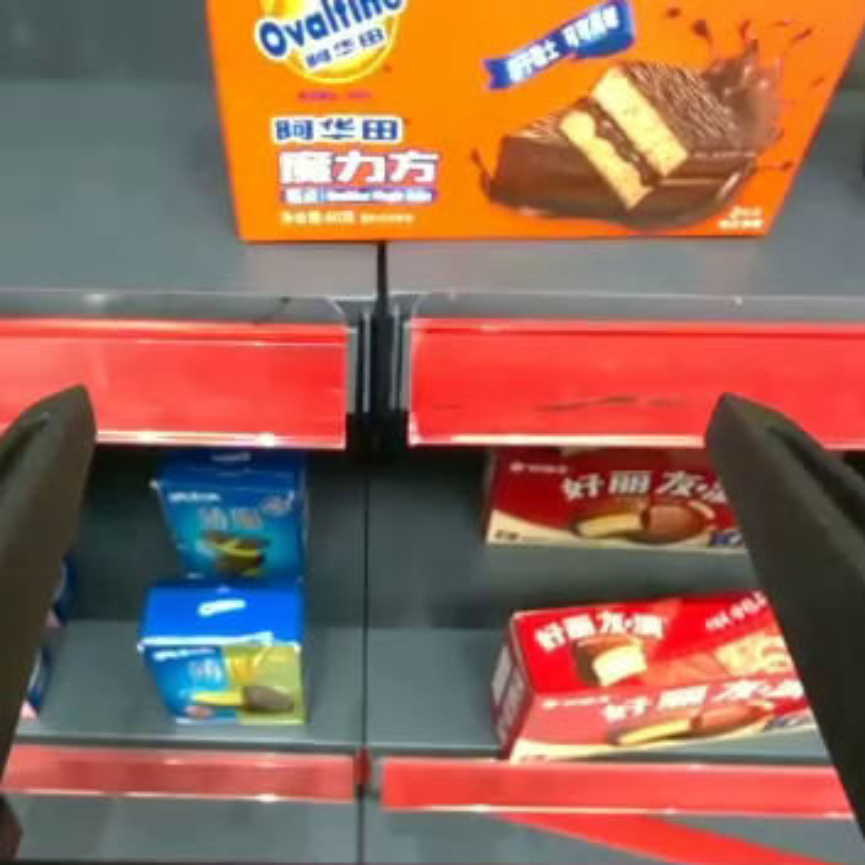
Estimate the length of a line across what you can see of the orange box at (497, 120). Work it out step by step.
True span ≈ 17.1 cm
Endpoints: (224, 120), (819, 120)
Span in pixels = 819 - 224 = 595 px
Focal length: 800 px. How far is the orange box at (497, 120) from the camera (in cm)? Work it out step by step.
Distance = focal length · true span / span in pixels = 800 · 17.1 / 595 = 23.0 cm
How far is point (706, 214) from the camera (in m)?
0.252
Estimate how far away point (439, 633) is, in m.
0.574
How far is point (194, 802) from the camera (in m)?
0.617
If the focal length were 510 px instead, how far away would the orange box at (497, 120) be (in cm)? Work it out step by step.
Distance = focal length · true span / span in pixels = 510 · 17.1 / 595 = 14.7 cm
